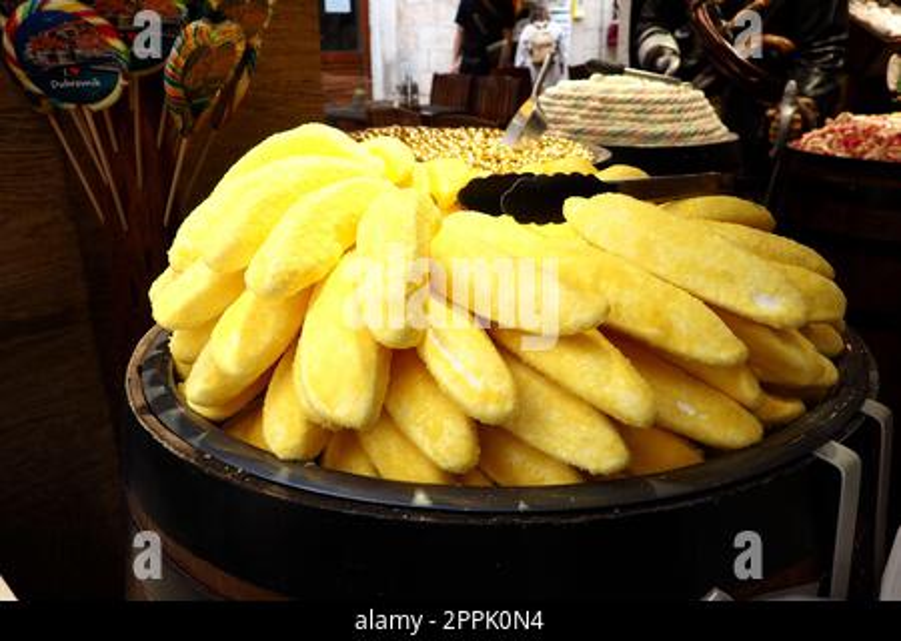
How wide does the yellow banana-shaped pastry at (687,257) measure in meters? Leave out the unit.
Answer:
0.048
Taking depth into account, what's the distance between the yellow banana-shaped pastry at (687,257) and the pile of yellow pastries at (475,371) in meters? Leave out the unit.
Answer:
0.196
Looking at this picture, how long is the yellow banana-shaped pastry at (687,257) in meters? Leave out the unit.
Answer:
0.194
